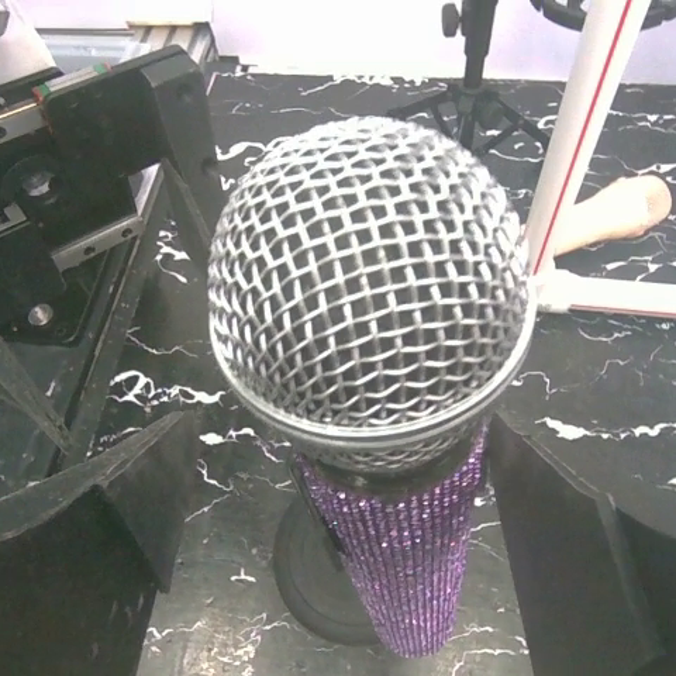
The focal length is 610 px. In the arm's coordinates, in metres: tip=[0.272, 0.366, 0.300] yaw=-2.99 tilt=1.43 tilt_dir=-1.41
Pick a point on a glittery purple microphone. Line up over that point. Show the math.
Glittery purple microphone: at (372, 303)
Where the gripper would land: (342, 422)
Offset right in the picture: about 0.006 m
Offset up in the picture: about -0.016 m, ignoring height (the point only appears above the landing spot because of the viewpoint)
Picture right, in the arm's axes = (cos(yaw), sin(yaw)) = (cos(-2.99), sin(-2.99)) = (-0.989, -0.151)
Picture up, in the arm's axes = (-sin(yaw), cos(yaw)) = (0.151, -0.989)
Move = offset right * picture right + offset up * picture up = 0.006 * (-0.989, -0.151) + (-0.016) * (0.151, -0.989) = (-0.008, 0.015) m
Goal = tip + move = (0.272, 0.366) + (-0.008, 0.015) = (0.264, 0.381) m
Distance to move = sqrt((-0.008)^2 + 0.015^2) = 0.017 m
Already lined up (within 0.02 m)? 0.017 < 0.02, so yes
